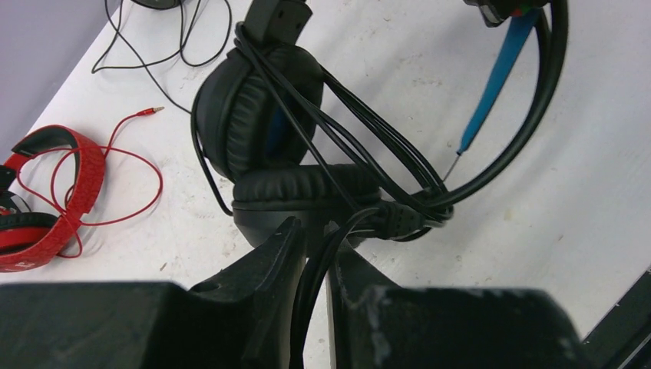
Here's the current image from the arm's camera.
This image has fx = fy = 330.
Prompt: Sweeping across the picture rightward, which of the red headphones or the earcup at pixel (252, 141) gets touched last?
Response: the earcup

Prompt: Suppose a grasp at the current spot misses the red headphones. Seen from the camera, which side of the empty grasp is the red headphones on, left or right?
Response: left

